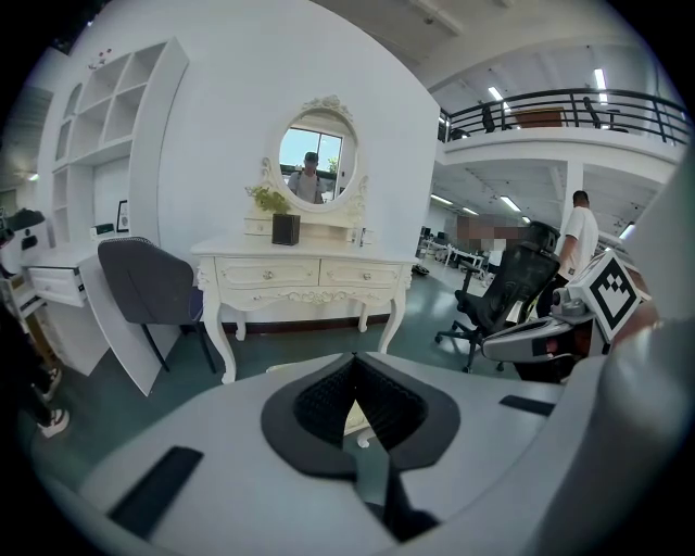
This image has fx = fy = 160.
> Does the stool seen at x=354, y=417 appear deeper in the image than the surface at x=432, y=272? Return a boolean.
False
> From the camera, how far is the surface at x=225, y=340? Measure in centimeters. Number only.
63.4
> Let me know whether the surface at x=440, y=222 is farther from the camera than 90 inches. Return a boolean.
True
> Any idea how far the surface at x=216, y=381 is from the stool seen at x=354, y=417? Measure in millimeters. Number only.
844
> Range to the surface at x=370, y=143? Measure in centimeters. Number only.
87.2
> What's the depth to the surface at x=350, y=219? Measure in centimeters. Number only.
100.3
